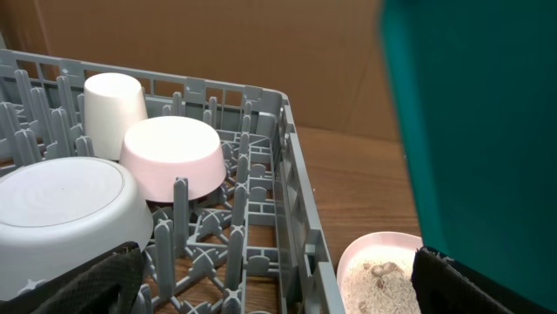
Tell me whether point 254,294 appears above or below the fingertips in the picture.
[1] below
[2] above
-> [1] below
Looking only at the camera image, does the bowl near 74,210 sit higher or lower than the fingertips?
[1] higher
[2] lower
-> [1] higher
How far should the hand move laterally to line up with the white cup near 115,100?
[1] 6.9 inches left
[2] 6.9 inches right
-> [1] 6.9 inches left
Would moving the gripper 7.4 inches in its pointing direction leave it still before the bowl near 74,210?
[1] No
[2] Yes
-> [1] No
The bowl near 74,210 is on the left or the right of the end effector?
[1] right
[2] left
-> [2] left
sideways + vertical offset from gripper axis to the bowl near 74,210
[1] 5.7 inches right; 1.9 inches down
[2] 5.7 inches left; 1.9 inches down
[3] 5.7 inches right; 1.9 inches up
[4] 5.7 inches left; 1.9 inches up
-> [2] 5.7 inches left; 1.9 inches down
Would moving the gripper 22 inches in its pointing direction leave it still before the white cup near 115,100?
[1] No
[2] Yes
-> [1] No
